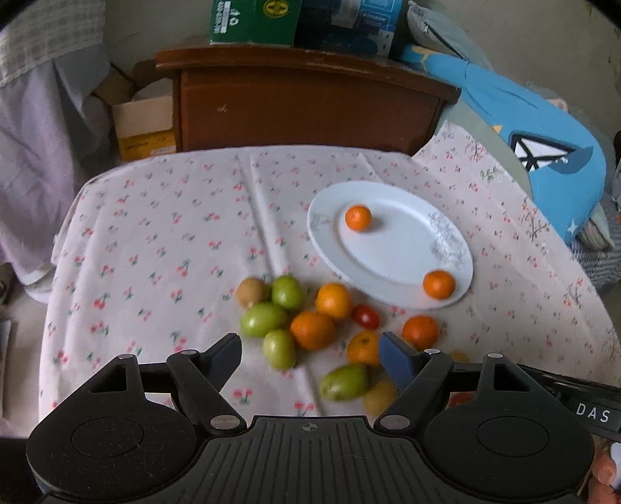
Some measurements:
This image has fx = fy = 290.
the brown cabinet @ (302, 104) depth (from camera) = 15.1 inches
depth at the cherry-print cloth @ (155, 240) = 10.6 inches
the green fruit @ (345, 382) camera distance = 7.3 inches
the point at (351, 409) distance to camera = 7.6 inches
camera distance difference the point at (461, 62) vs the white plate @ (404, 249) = 2.5 inches
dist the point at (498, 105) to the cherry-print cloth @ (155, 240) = 20.1 inches
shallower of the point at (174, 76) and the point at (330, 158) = the point at (174, 76)
